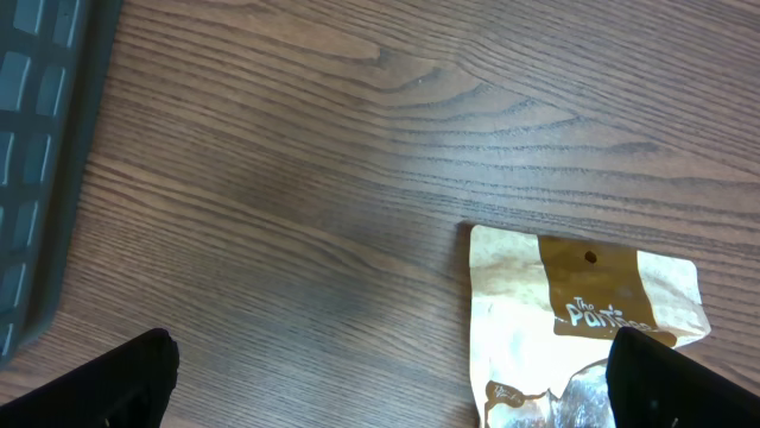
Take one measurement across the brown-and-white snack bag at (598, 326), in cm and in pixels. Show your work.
Real span ≈ 15.2 cm
Edges: (470, 326), (709, 326)
Span in pixels = 709 − 470 = 239 px
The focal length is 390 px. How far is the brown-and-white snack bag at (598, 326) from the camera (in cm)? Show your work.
Depth = focal length × real span ÷ span in pixels = 390 × 15.2 ÷ 239 = 24.8 cm
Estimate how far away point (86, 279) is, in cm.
26.3
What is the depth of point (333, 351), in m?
0.266
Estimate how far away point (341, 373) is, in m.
0.268
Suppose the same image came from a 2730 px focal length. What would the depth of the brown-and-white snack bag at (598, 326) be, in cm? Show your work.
Depth = focal length × real span ÷ span in pixels = 2730 × 15.2 ÷ 239 = 173.6 cm
